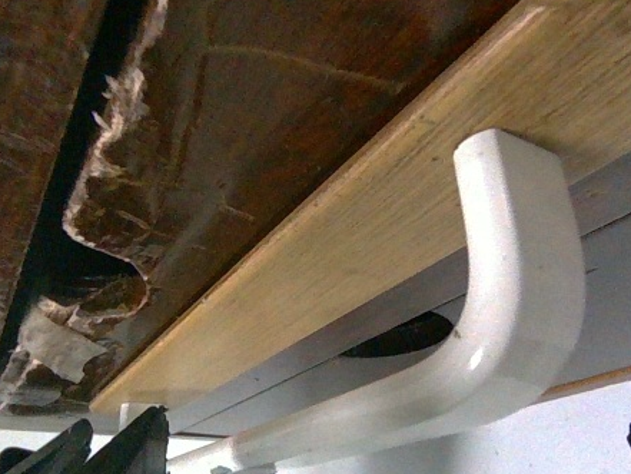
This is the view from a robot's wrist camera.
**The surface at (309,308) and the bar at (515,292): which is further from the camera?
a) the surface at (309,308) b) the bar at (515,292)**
a) the surface at (309,308)

